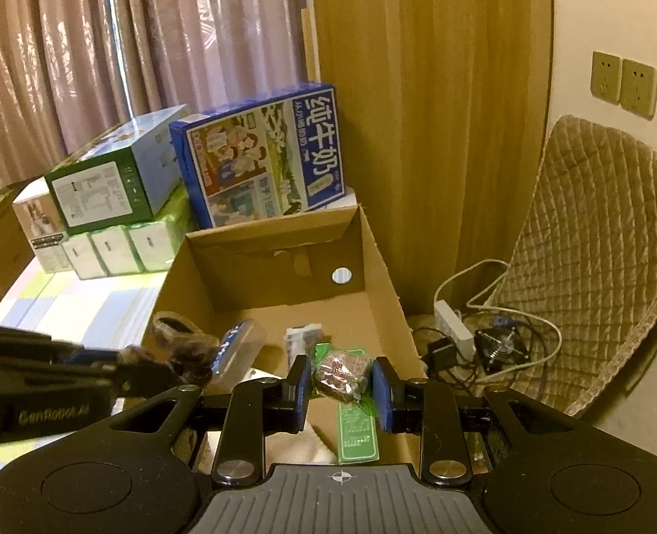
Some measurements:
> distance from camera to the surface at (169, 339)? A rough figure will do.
Maybe 19 centimeters.
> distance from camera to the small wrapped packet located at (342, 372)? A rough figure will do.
Maybe 13 centimeters.
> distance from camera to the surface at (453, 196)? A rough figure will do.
Maybe 78 centimeters.
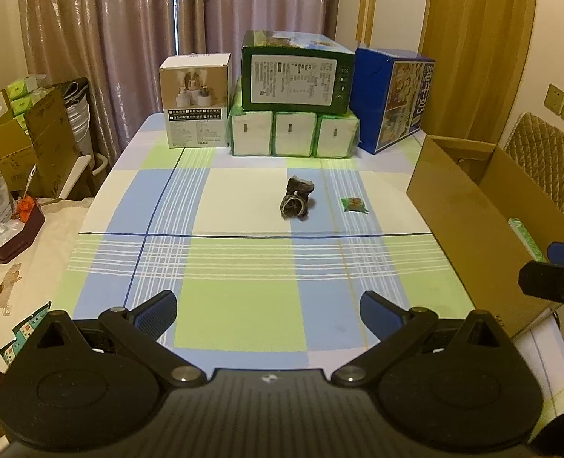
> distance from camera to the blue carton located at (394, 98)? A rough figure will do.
Maybe 52 centimeters.
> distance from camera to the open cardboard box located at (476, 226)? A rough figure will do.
Maybe 32 centimeters.
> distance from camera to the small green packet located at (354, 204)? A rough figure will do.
Maybe 45 centimeters.
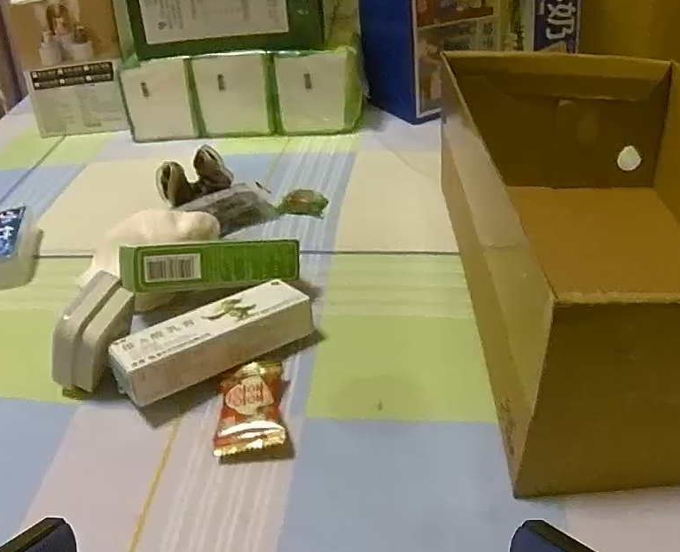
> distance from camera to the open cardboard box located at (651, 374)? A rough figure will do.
Maybe 27 centimeters.
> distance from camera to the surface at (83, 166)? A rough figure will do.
Maybe 68 centimeters.
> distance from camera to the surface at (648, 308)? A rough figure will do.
Maybe 25 centimeters.
